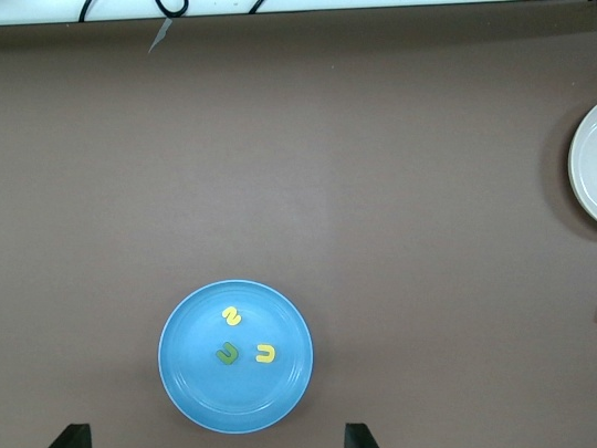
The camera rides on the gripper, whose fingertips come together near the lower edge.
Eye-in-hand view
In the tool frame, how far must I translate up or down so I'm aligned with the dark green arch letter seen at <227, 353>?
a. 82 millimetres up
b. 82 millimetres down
b.

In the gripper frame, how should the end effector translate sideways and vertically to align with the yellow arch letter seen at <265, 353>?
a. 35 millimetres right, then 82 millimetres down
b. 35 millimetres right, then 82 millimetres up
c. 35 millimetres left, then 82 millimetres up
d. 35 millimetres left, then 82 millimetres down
a.

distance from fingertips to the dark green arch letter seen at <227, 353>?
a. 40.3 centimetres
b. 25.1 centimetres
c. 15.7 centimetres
a.

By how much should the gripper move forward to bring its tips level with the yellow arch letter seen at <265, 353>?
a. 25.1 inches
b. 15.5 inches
b.

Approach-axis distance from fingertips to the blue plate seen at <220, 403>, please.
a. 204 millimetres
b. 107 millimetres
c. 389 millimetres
c.

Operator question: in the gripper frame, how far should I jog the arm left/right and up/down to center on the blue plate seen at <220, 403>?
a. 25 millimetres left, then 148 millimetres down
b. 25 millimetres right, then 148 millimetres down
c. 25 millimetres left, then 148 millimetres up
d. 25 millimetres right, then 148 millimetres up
a.

